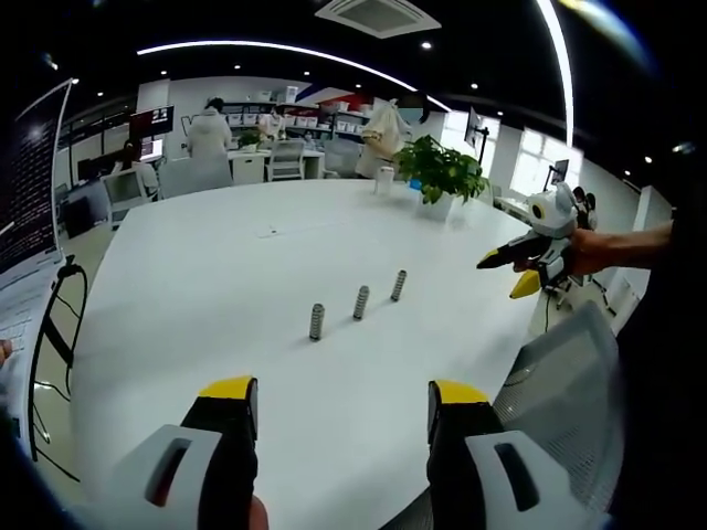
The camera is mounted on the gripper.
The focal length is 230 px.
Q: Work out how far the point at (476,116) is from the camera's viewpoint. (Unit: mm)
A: 1592 millimetres from the camera.
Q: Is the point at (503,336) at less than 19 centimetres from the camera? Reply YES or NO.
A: NO
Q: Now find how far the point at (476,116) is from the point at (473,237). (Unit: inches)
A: 69.3 inches or so.
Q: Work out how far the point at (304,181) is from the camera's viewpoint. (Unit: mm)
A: Estimated at 1161 millimetres.
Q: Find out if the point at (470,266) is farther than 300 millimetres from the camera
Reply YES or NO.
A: YES
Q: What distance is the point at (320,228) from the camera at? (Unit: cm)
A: It's roughly 63.5 centimetres from the lens.
